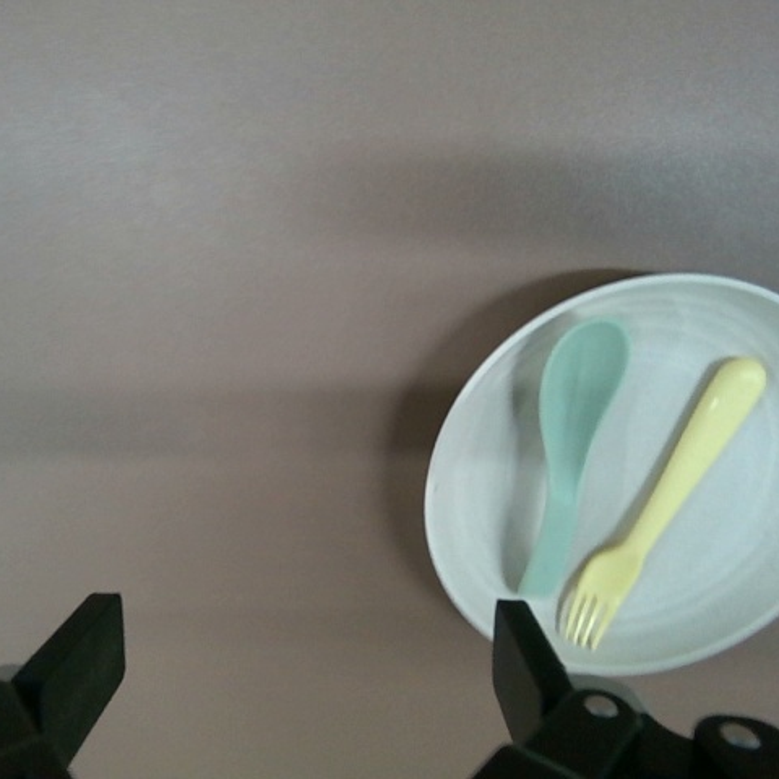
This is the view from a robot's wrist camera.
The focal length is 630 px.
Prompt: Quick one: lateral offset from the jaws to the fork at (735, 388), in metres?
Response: right 0.187

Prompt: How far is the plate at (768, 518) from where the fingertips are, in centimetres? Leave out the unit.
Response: 26.5

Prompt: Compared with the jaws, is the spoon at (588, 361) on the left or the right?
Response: right

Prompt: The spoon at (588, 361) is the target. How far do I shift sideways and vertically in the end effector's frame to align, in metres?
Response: right 0.113, then up 0.068

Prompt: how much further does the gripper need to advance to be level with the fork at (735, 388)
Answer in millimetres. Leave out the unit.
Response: 126

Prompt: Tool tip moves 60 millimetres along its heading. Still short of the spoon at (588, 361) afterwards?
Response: Yes

